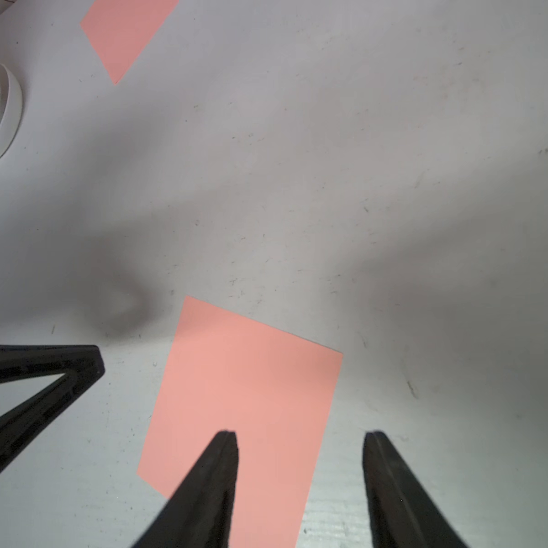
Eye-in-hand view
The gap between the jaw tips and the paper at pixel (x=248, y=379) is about 0.097 m.
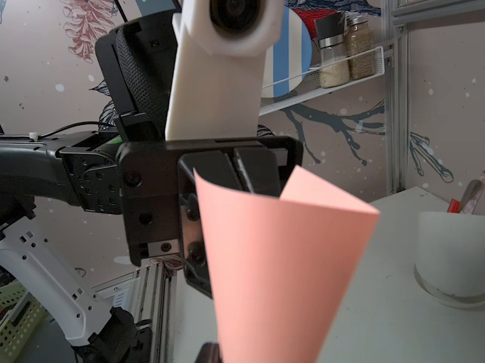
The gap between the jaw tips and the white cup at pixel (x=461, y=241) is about 0.450 m.
